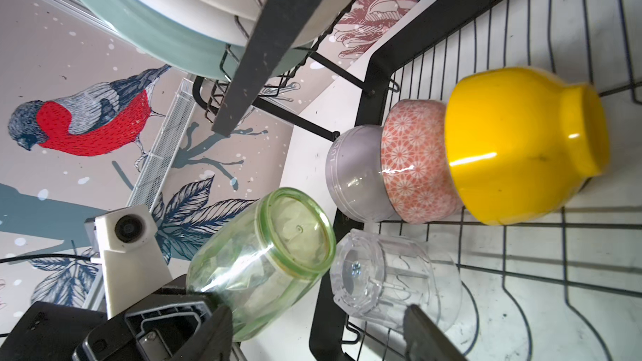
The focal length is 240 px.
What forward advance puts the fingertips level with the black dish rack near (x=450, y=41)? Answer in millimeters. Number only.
315

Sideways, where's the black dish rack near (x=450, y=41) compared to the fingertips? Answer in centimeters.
right: 18.9

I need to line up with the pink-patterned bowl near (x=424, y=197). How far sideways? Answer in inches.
right: 3.5

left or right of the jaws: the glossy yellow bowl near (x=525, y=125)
right

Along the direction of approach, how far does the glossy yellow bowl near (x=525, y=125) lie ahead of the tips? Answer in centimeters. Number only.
7.2

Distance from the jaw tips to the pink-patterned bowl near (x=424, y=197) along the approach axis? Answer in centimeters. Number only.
10.6

